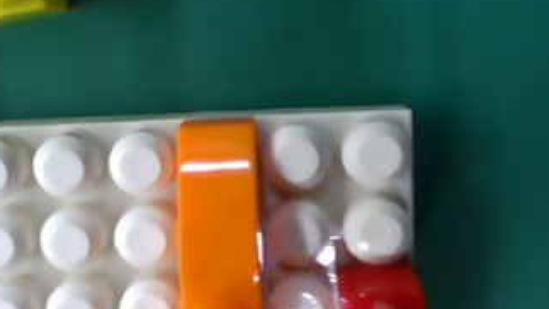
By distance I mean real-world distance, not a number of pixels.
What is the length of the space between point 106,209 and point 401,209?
122mm

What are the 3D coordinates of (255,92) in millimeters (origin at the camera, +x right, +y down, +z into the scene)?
(-8, -28, 345)

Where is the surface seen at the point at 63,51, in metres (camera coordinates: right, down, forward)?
(-0.096, -0.047, 0.342)

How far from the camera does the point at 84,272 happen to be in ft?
1.076

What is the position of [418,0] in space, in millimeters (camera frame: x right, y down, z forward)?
(62, -67, 339)

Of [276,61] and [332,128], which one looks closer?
[332,128]

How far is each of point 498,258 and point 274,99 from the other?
123mm

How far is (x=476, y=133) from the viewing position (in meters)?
0.349

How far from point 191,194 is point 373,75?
0.101 meters

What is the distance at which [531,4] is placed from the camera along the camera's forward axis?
34.0cm

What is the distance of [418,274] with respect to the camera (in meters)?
0.360

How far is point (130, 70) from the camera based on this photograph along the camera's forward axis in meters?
0.343

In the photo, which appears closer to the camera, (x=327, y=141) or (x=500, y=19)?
(x=327, y=141)

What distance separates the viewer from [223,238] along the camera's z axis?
30.4cm

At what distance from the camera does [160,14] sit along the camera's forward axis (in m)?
0.339

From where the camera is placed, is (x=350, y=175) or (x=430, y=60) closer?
(x=350, y=175)

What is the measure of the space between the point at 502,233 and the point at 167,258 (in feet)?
0.493

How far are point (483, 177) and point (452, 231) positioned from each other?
2.8 cm

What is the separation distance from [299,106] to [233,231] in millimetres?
73

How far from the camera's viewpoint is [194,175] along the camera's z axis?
300mm

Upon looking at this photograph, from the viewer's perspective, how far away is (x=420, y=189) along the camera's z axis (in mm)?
353
